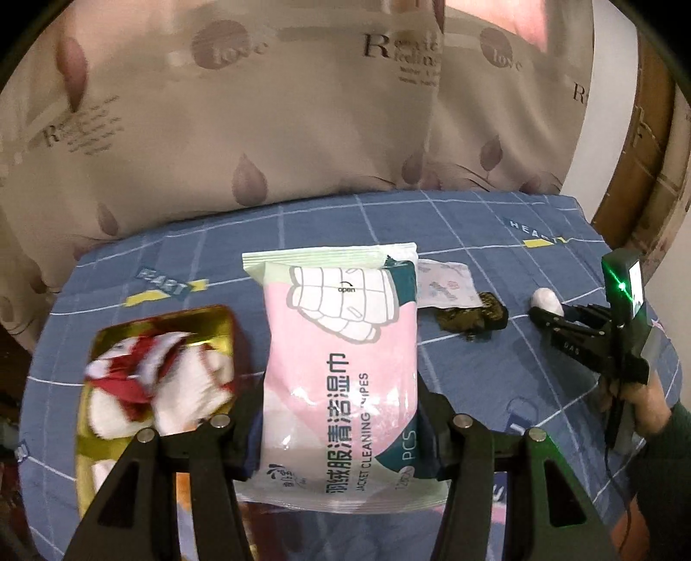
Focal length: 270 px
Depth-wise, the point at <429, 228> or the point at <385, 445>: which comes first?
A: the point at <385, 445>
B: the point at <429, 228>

A: the point at <385, 445>

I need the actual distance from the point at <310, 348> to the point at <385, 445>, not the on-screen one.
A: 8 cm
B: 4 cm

B: 4 cm

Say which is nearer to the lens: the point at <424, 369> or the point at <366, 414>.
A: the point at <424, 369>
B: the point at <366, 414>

B: the point at <366, 414>

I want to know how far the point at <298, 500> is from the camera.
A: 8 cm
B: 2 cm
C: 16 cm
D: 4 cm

A: 8 cm

